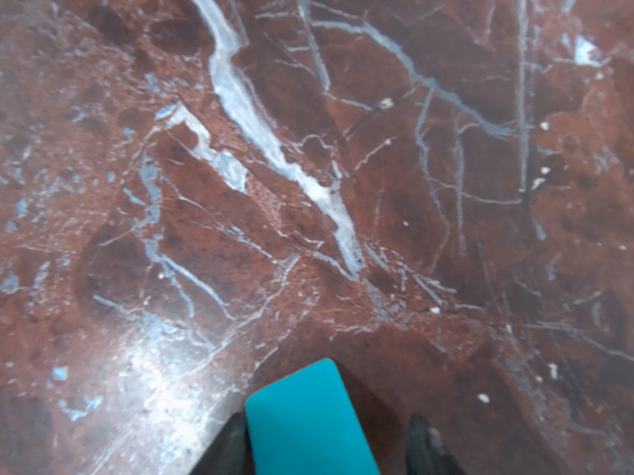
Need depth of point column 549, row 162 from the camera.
Around 114 millimeters
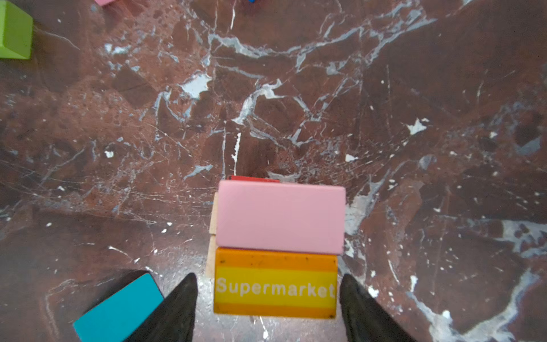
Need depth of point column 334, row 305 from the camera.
Around 90 millimeters
